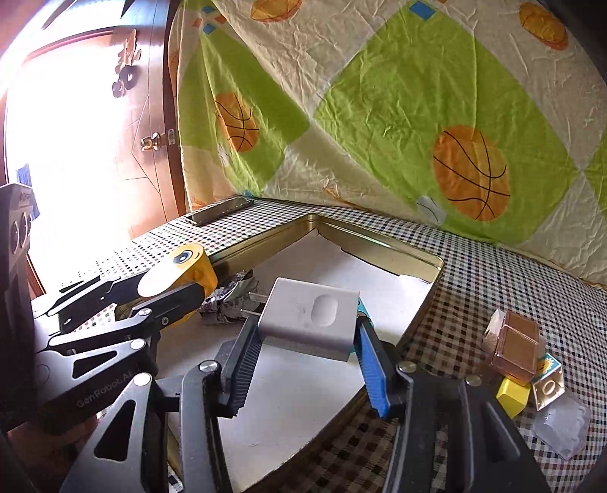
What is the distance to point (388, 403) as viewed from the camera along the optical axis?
0.061 metres

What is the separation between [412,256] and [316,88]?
352mm

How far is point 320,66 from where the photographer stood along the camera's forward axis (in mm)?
320

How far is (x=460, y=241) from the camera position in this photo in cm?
36.7

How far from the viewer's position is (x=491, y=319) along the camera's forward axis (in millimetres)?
176

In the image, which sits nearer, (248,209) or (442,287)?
(442,287)

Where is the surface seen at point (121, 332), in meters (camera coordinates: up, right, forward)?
(-0.035, -0.091, 0.084)

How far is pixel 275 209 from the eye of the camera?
1.642ft

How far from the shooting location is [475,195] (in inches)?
12.05

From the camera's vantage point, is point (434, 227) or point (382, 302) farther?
point (434, 227)

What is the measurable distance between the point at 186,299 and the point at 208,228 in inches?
13.12

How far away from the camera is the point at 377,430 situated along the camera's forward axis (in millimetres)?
123

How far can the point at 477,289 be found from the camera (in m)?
0.249

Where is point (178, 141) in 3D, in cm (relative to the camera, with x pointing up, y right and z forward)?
(38.3, -40.7, 59.3)

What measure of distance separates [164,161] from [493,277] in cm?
89.5

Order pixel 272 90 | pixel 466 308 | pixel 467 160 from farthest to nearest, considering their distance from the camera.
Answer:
pixel 272 90 > pixel 467 160 > pixel 466 308

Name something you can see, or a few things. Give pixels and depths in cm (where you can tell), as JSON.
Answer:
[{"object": "yellow block", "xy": [190, 266], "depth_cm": 14.3}, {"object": "small printed cube", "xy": [548, 383]}, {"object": "crumpled foil wrapper", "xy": [228, 300], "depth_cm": 19.4}, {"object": "white plug charger", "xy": [311, 319], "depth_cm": 10.9}, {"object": "copper-coloured box", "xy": [516, 347]}]

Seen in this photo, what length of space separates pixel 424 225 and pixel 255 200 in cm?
40.0
